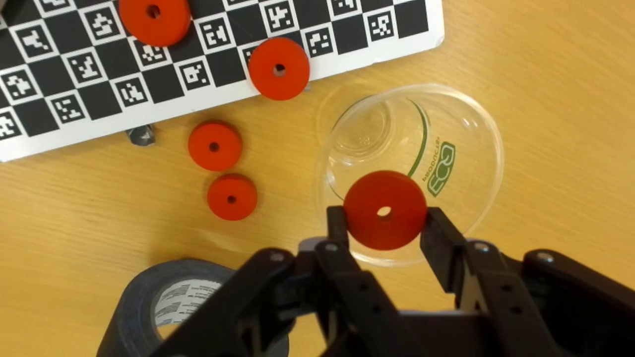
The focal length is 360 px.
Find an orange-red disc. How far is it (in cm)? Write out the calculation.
Position in the image: (384, 190)
Edge pixels: (378, 171), (393, 248)
Span in pixels = √((393 - 378)² + (248 - 171)²) = 78 px
True span ≈ 3.6 cm
Distance from the camera = focal length · true span / span in pixels = 360 · 3.6 / 78 = 16.6 cm
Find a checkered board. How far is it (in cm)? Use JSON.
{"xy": [91, 85], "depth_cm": 22.1}
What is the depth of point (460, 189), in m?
0.31
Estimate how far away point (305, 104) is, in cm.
26.1
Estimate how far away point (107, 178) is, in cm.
26.4
